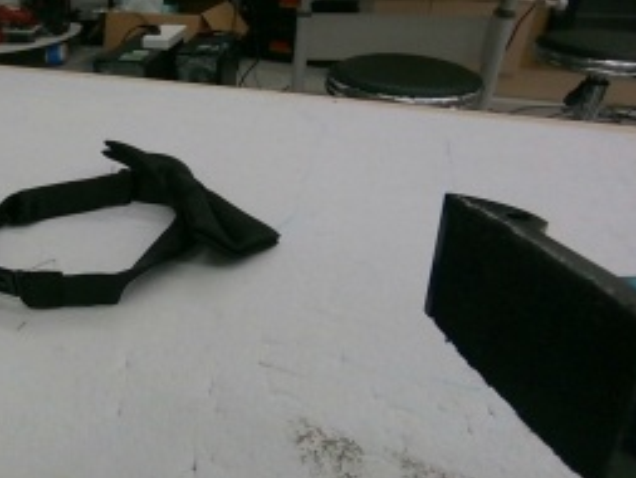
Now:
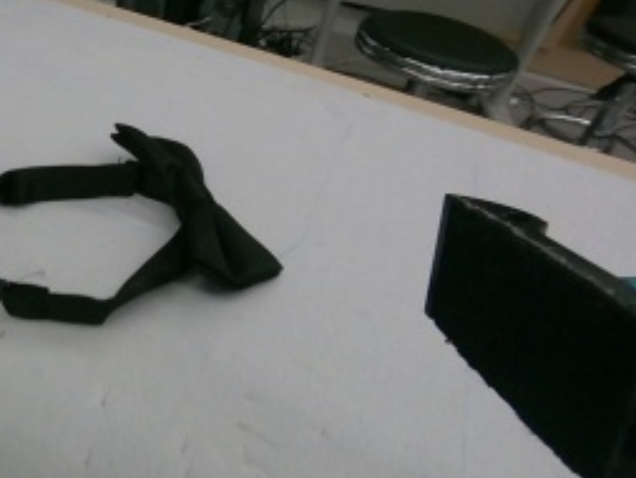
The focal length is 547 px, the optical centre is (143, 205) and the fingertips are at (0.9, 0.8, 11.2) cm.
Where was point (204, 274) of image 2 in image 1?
[206, 244]
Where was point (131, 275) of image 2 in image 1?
[140, 257]
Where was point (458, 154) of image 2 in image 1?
[430, 133]
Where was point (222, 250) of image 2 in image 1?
[220, 225]
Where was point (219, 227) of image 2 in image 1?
[214, 207]
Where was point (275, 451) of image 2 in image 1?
[298, 380]
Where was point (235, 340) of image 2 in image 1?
[244, 299]
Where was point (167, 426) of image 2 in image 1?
[191, 374]
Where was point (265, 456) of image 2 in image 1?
[289, 385]
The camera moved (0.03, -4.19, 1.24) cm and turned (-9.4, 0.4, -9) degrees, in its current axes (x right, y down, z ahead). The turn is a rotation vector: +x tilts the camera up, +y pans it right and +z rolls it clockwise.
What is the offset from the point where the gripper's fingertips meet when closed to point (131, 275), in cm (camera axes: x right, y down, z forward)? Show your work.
Match in image 1: (140, 257)
Lens distortion: small
Corrected for the turn = (140, 257) rotated by (9.4, -0.4, 9) degrees = (135, 166)
Disparity in y = 166 - 275 = -109 px
Pixels from centre = 166 - 205 = -39 px
Depth = (focal length × move down - pixels from centre × move ahead) / disparity = (547 × (-4.19) - (-39) × 1.24) / (-109) = (-2291.93 - (-48.36)) / (-109) = -2243.57 / (-109) = 20.6 cm
Right of the camera = (x - centre x) × depth / focal length = (131 - 143) × 20.6 / 547 = -0.5 cm
Down from the camera = (y - centre y) × depth / focal length = (275 - 205) × 20.6 / 547 = 2.6 cm
Offset = (right, down, depth) - fingertips = (-0.5, 2.6, 20.6) - (0.9, 0.8, 11.2) = (-1.4, 1.8, 9.4) cm
Between the fingers? no
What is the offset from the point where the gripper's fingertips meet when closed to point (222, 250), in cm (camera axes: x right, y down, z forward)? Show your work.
Match in image 1: (220, 225)
Lens distortion: small
Corrected for the turn = (220, 225) rotated by (9.4, -0.4, 9) degrees = (220, 147)
Disparity in y = 147 - 250 = -103 px
Pixels from centre = 147 - 205 = -58 px
Depth = (focal length × move down - pixels from centre × move ahead) / disparity = (547 × (-4.19) - (-58) × 1.24) / (-103) = (-2291.93 - (-71.92)) / (-103) = -2220.01 / (-103) = 21.6 cm
Right of the camera = (x - centre x) × depth / focal length = (222 - 143) × 21.6 / 547 = 3.1 cm
Down from the camera = (y - centre y) × depth / focal length = (250 - 205) × 21.6 / 547 = 1.8 cm
Offset = (right, down, depth) - fingertips = (3.1, 1.8, 21.6) - (0.9, 0.8, 11.2) = (2.2, 1.0, 10.4) cm
Between the fingers? no
